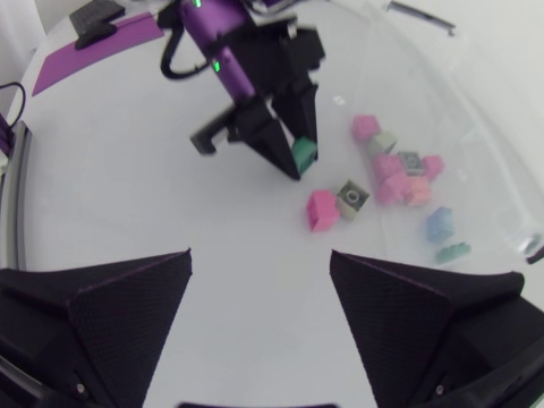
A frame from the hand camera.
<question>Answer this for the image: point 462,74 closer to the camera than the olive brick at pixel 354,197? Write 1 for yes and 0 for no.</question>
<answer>0</answer>
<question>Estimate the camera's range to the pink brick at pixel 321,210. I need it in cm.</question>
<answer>24.2 centimetres from the camera.</answer>
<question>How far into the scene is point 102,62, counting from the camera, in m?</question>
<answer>Approximately 0.401 metres.</answer>
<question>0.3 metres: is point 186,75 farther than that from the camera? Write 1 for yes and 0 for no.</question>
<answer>0</answer>
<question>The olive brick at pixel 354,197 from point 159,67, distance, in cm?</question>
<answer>It comes to 39.5 centimetres.</answer>
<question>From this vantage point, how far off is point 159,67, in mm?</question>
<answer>It's roughly 387 millimetres from the lens.</answer>
